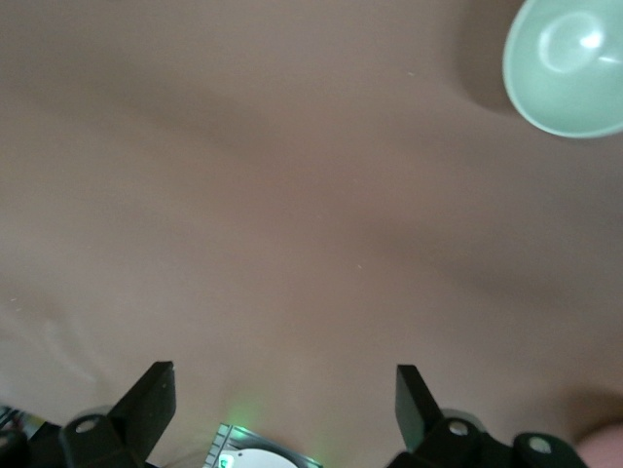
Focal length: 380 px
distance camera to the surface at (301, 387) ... 56.2 cm
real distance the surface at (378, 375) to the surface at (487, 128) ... 34.7 cm
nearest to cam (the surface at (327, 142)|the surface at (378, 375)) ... the surface at (327, 142)
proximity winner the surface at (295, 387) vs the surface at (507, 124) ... the surface at (507, 124)
